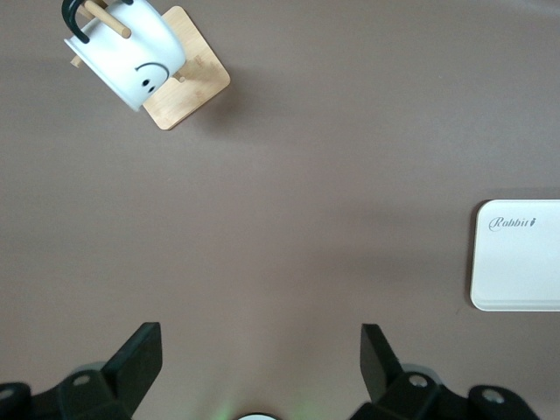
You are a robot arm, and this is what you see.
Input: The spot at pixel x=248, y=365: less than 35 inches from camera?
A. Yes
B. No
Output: A.
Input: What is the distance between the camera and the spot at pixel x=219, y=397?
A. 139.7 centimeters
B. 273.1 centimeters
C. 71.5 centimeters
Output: C.
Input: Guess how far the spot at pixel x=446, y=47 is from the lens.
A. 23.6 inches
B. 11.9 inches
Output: A.
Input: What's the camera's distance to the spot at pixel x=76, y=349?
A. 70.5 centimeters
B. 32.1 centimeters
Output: A.
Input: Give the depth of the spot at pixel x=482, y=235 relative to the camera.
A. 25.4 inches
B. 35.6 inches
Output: A.
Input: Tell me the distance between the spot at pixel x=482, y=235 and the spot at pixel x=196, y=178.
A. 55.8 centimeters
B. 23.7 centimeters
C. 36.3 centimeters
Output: A.
